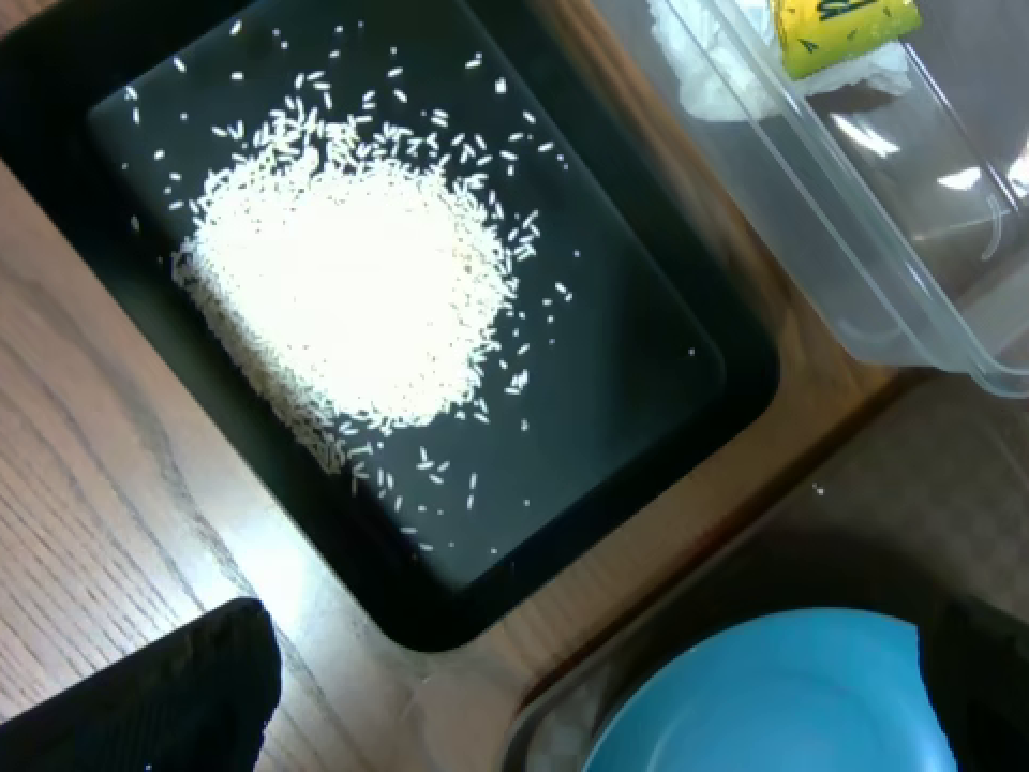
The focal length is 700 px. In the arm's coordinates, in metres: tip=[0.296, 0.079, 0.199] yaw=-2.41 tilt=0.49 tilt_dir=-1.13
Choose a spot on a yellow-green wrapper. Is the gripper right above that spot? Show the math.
Yellow-green wrapper: pixel (830, 31)
Going straight down, the gripper lands at: (517, 472)
Error right in the image ≈ 0.121 m
Error up in the image ≈ 0.181 m
Image right, in the arm's axes = (cos(yaw), sin(yaw)) = (cos(-2.41), sin(-2.41)) = (-0.744, -0.668)
Image up, in the arm's axes = (-sin(yaw), cos(yaw)) = (0.668, -0.744)
Move = error right * image right + error up * image up = 0.121 * (-0.744, -0.668) + 0.181 * (0.668, -0.744) = (0.031, -0.215) m
Goal = tip + move = (0.296, 0.079) + (0.031, -0.215) = (0.327, -0.136) m
Distance to move = sqrt(0.031^2 + (-0.215)^2) = 0.217 m
Lined up (within 0.02 m)? 0.217 >= 0.02, so no
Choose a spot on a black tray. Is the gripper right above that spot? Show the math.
Black tray: pixel (654, 376)
Going straight down, the gripper lands at: (517, 472)
Error right in the image ≈ 0.060 m
Error up in the image ≈ 0.043 m
Image right, in the arm's axes = (cos(yaw), sin(yaw)) = (cos(-2.41), sin(-2.41)) = (-0.744, -0.668)
Image up, in the arm's axes = (-sin(yaw), cos(yaw)) = (0.668, -0.744)
Move = error right * image right + error up * image up = 0.060 * (-0.744, -0.668) + 0.043 * (0.668, -0.744) = (-0.016, -0.072) m
Goal = tip + move = (0.296, 0.079) + (-0.016, -0.072) = (0.280, 0.007) m
Distance to move = sqrt((-0.016)^2 + (-0.072)^2) = 0.074 m
Lined up (within 0.02 m)? 0.074 >= 0.02, so no
